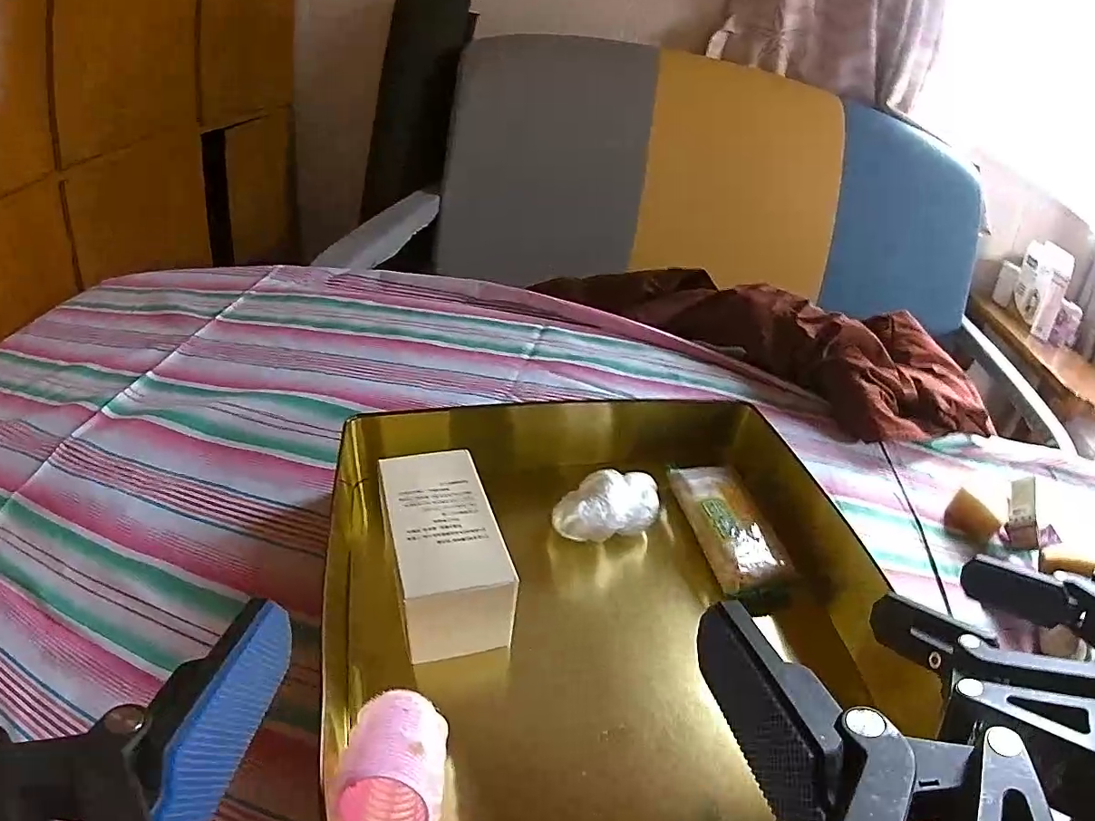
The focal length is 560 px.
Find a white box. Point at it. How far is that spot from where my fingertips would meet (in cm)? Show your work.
Where the fingertips would meet: pixel (490, 593), depth ~ 13.1 cm
White box: pixel (445, 539), depth ~ 25.2 cm
Forward = object depth - fingertip depth = 25.2 - 13.1 = 12.1 cm
Right of the fingertips ~ -2.1 cm
Down from the fingertips ~ 0.7 cm
Distance = sqrt(forward**2 + right**2 + down**2) = sqrt(12.1**2 + (-2.1)**2 + 0.7**2) = 12.3 cm
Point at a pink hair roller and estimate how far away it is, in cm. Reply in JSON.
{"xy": [390, 774], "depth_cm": 14.9}
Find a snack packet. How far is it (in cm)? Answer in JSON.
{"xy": [730, 530], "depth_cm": 30.5}
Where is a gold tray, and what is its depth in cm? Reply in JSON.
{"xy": [337, 539], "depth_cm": 26.3}
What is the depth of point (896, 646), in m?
0.142
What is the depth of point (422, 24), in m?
0.910
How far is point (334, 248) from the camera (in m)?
0.746
